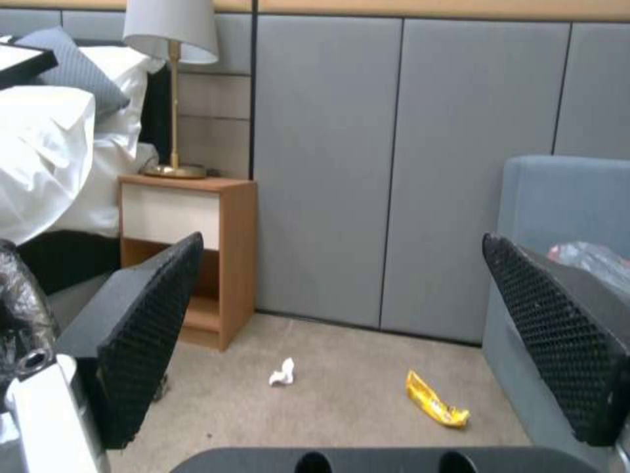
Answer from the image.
Which object, the yellow packet seen at [434, 401] or the surface at [103, 41], has more distance to the camera?
Answer: the surface at [103, 41]
How far is the surface at [413, 77] from me, looking through this camera?
Answer: 115.8 cm
Give me the depth of the surface at [312, 94].
Answer: 123.4 cm
So how far is the yellow packet seen at [434, 401] from the tissue wad seen at [283, 373]?
Answer: 45.6 cm
From where this photo was taken, how far away is the tissue wad seen at [283, 373]?
Answer: 101.6 cm
How far back from the lens is the surface at [241, 292]?
Answer: 124.2 cm
Looking at this photo, what's the depth of the surface at [354, 429]?
Answer: 83.8 cm
